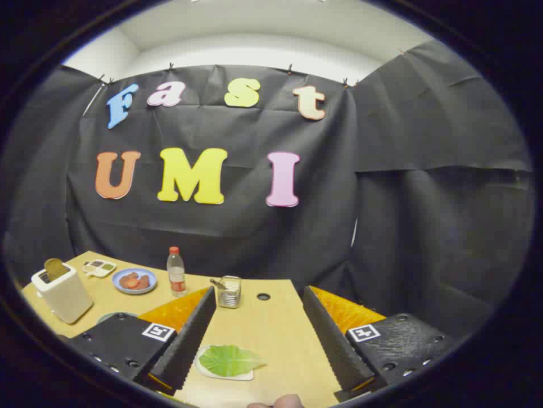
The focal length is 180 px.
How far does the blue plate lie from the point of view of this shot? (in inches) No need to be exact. Approx. 20 inches
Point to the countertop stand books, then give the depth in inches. I can't spot any countertop stand books.
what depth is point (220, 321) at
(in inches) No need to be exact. Approx. 18 inches
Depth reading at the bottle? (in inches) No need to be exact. Approx. 21 inches
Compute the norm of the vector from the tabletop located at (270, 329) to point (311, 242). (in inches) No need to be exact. Approx. 24 inches
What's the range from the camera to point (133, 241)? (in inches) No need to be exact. Approx. 31 inches
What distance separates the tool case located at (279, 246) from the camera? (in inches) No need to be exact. No tool case in view, so I can't say.
